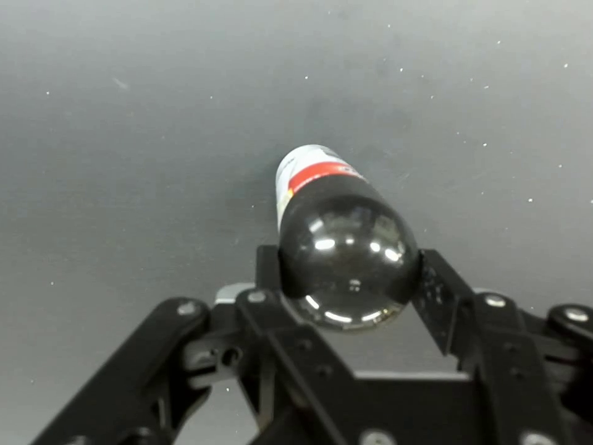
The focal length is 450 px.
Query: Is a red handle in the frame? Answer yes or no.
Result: No
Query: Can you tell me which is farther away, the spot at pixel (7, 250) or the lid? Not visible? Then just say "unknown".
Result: The spot at pixel (7, 250)
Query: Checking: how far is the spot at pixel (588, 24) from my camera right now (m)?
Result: 0.32 meters
